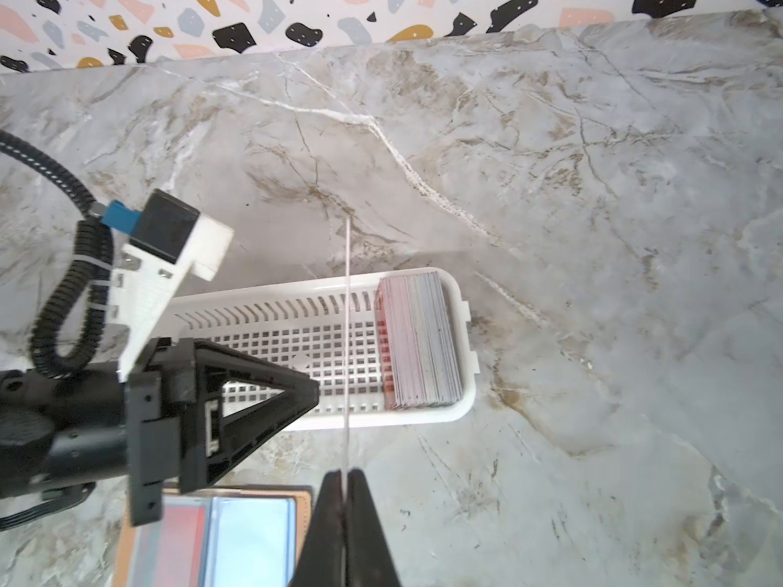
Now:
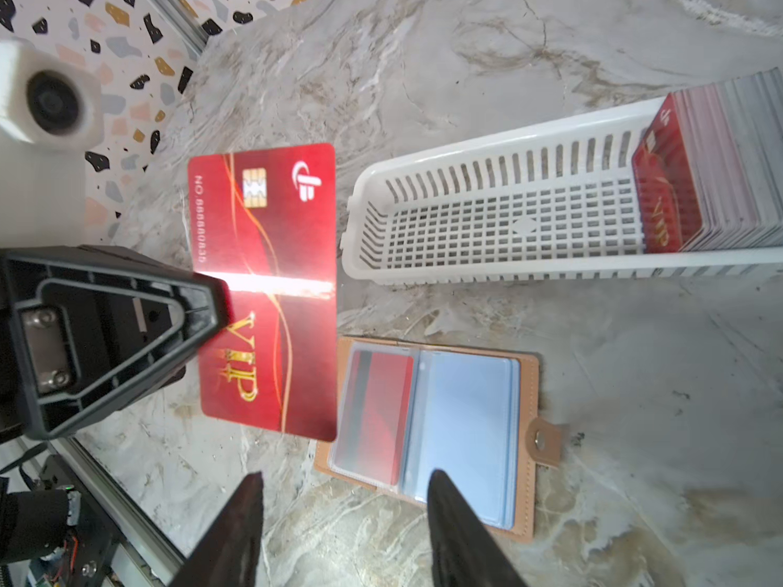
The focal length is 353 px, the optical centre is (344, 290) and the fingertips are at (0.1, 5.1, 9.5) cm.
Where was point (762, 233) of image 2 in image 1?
[429, 404]
